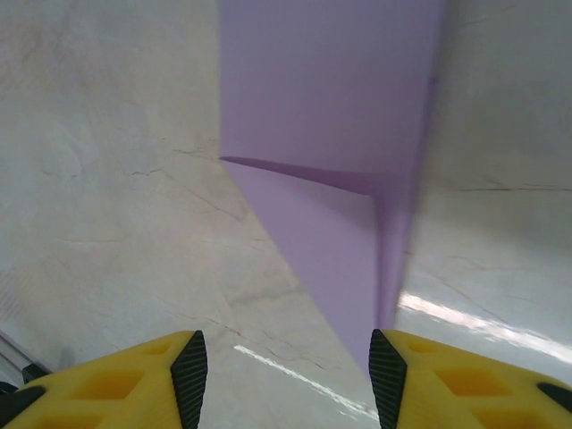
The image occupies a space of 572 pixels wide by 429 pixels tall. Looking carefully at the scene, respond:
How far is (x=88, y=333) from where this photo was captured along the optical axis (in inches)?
11.70

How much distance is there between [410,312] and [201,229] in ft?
0.38

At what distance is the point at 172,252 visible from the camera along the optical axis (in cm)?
21.3

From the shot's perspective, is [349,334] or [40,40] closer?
[349,334]

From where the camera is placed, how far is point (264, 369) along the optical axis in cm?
19.5

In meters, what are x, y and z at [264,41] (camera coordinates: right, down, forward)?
(-0.007, -0.074, 0.149)

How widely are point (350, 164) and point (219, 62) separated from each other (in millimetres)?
80

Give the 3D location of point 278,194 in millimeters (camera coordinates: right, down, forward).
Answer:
(-2, -10, 163)

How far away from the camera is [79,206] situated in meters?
0.26

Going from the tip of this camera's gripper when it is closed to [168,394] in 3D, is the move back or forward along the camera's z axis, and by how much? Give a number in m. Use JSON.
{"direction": "back", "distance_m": 0.025}

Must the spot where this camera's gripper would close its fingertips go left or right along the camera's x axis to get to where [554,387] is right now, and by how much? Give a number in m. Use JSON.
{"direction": "right", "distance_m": 0.047}

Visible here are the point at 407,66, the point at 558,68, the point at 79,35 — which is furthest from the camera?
the point at 79,35

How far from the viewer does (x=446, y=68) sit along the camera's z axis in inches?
4.58

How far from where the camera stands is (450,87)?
11.7cm

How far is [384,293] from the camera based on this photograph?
0.481 feet

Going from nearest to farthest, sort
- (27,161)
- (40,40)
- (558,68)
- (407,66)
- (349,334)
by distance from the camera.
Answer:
(558,68) → (407,66) → (349,334) → (40,40) → (27,161)

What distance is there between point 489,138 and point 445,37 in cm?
3.6

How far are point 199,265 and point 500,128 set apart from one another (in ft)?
0.52

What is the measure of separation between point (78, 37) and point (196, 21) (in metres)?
0.10

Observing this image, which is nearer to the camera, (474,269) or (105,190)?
(474,269)

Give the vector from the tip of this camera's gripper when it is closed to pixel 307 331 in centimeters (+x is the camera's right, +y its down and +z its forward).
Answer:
(1.1, 2.2, 8.0)

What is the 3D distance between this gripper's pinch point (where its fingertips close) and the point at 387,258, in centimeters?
6.7

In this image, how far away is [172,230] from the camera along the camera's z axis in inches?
8.23

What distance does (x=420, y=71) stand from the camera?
0.12m

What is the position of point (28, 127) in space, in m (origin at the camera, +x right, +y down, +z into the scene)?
(-0.199, -0.069, 0.272)

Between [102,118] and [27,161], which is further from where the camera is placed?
[27,161]

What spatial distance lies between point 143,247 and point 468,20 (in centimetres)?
20.7
